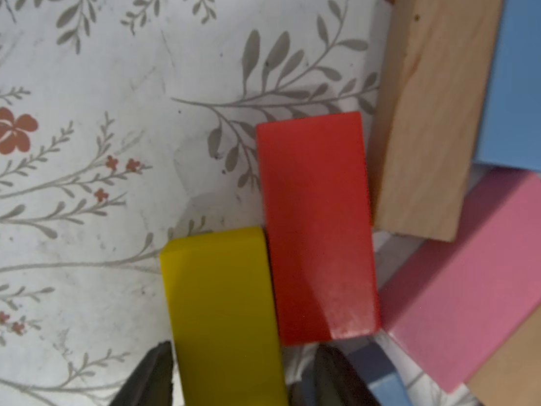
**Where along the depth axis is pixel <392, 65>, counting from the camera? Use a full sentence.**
Pixel <392, 65> appears at a camera distance of 9.7 centimetres.

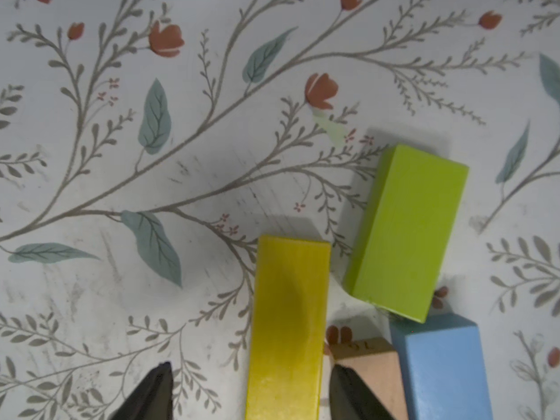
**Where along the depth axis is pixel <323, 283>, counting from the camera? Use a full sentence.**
Pixel <323, 283> appears at a camera distance of 11.9 centimetres.

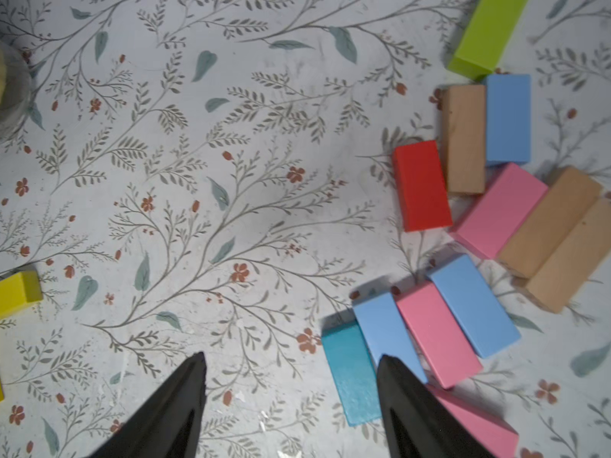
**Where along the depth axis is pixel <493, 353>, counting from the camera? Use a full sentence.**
Pixel <493, 353> appears at a camera distance of 17.8 centimetres.

